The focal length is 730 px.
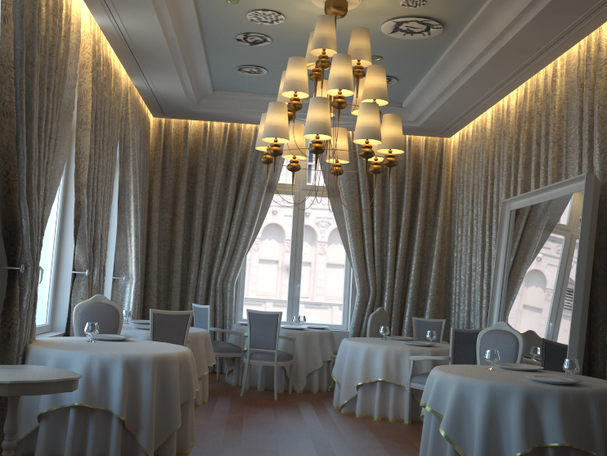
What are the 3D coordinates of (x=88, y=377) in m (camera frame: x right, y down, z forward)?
(-1.64, 1.14, 5.54)

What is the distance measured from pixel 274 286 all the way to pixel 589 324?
12071 millimetres

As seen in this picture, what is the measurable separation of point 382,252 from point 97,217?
5297 mm

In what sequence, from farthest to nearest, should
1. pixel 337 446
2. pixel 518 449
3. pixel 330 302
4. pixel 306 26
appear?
pixel 330 302 > pixel 306 26 > pixel 337 446 > pixel 518 449

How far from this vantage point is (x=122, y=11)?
7.14m

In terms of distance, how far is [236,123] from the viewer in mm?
11933

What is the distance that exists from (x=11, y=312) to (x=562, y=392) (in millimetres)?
4234

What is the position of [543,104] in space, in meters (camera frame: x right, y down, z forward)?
(2.76, -1.42, 8.41)

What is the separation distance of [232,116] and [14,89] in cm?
622

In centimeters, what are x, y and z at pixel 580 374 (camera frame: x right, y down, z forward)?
(243, 128, 653)

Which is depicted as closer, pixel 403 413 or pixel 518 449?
pixel 518 449

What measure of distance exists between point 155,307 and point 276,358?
3.00 m

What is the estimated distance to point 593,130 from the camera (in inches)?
285

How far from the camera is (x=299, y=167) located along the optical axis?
7.51 m

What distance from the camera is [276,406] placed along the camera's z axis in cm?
879

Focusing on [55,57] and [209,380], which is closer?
[55,57]

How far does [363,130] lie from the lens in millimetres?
6463

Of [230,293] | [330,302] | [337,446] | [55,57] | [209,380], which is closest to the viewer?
[55,57]

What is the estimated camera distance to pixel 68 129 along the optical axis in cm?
694

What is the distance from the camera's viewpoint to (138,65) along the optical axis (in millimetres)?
8994

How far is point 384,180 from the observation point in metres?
12.2

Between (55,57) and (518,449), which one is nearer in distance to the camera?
(518,449)

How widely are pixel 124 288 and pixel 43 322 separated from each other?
8.68 ft
